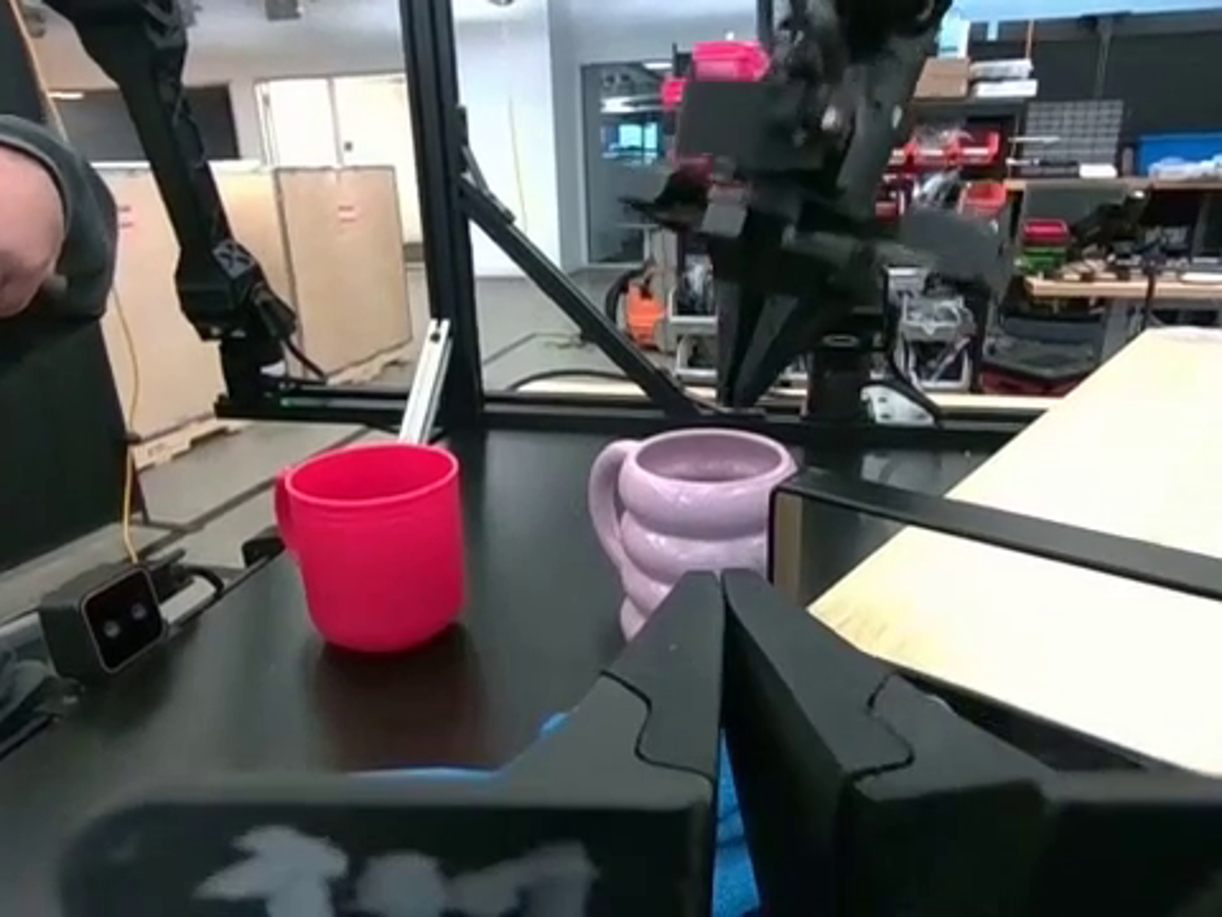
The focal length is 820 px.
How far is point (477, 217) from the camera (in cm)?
72.2
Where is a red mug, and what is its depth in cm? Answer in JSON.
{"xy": [362, 548], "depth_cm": 40.0}
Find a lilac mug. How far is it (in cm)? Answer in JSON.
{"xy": [678, 495], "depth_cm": 37.2}
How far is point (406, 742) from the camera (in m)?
0.365
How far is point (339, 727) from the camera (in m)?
0.377
